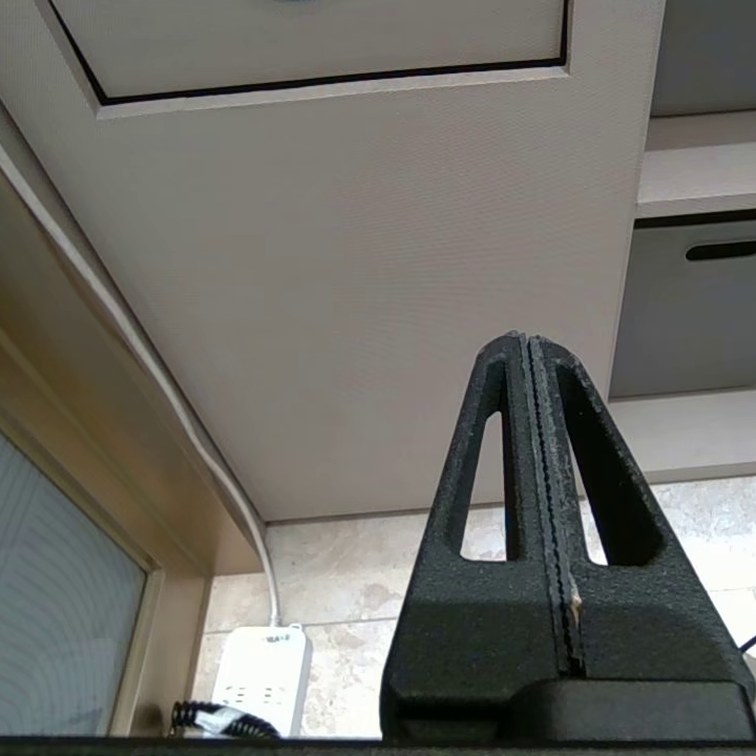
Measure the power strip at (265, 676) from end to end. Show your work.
Real size ~ 9.4 cm
Edges: (219, 669), (307, 684)
Size in pixels = sqrt((307 - 219)**2 + (684 - 669)**2) = 89 px
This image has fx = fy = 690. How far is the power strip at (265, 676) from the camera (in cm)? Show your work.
Distance from the camera = focal length * real size / size in pixels = 690 * 9.4 / 89 = 72.9 cm
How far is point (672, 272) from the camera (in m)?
0.700
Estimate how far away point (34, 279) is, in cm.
44.1
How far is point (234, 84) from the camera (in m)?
0.395
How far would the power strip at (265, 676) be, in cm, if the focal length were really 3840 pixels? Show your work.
Distance from the camera = focal length * real size / size in pixels = 3840 * 9.4 / 89 = 405.6 cm
